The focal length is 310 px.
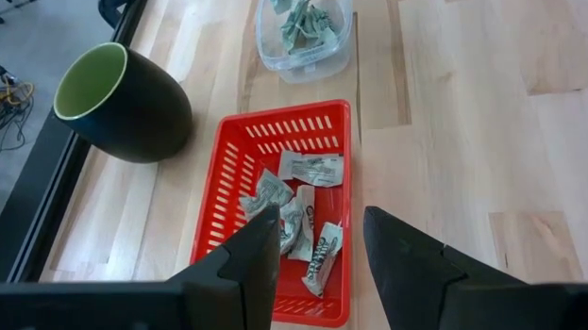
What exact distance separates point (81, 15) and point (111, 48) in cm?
302.6

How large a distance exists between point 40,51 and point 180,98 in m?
3.132

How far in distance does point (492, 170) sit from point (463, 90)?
75 millimetres

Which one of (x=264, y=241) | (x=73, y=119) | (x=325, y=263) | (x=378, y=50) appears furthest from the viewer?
(x=378, y=50)

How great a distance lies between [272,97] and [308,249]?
0.561 ft

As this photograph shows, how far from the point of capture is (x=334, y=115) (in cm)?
23.6

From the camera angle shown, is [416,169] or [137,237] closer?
[416,169]

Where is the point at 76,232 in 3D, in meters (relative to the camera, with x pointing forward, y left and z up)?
(0.347, 0.249, -0.077)

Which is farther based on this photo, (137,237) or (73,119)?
(137,237)

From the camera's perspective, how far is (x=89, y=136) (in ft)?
0.895

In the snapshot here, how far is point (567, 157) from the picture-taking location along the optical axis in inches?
8.24

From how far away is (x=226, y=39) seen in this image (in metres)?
0.401

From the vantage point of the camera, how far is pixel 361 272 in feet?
0.739

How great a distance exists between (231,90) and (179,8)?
0.223 m

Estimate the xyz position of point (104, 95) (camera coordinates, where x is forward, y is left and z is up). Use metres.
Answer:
(0.310, 0.193, 0.071)

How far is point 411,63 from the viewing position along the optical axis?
286 millimetres

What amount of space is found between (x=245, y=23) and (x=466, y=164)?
1.047ft

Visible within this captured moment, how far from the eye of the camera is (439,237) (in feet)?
0.711

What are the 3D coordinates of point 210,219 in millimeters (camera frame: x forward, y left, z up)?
(233, 63, -42)

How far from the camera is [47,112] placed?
2111mm

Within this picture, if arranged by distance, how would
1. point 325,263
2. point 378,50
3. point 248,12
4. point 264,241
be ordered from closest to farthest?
point 264,241, point 325,263, point 378,50, point 248,12

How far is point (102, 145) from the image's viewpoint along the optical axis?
285 mm

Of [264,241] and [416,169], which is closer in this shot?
[264,241]
